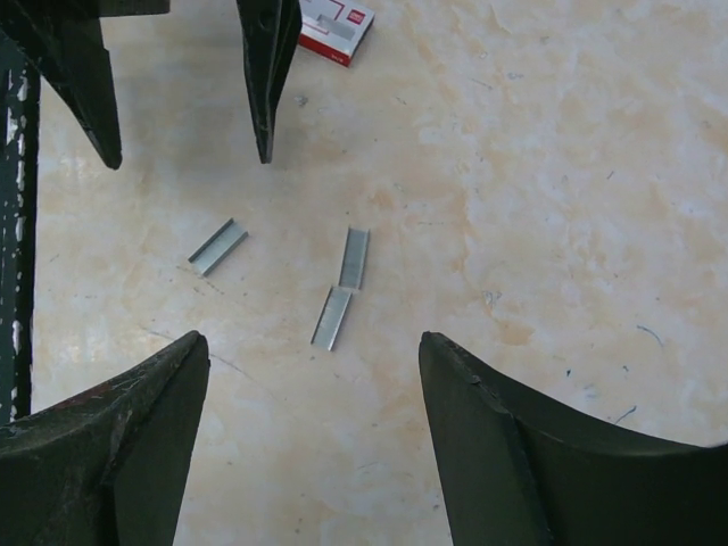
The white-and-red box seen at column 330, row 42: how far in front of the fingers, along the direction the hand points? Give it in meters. 0.237
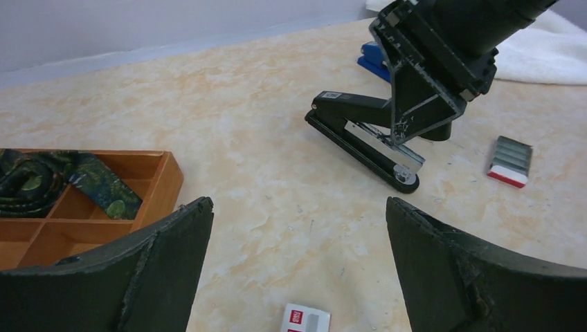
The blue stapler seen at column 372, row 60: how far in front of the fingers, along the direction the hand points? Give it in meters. 0.374
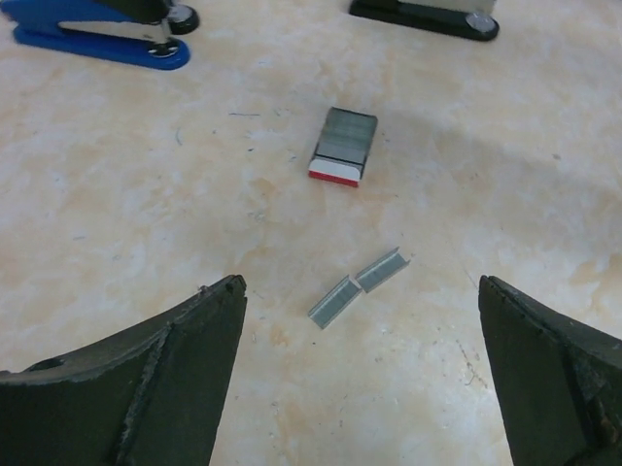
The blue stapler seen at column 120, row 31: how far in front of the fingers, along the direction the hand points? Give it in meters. 0.274
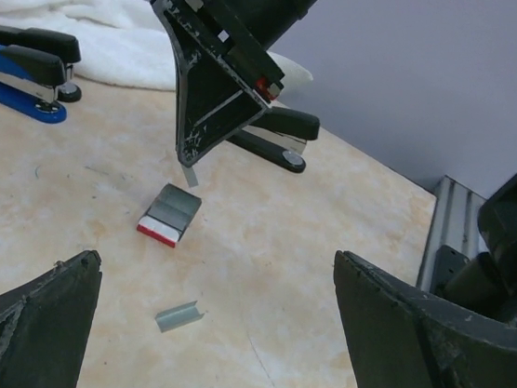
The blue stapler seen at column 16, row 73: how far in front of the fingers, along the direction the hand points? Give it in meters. 0.290
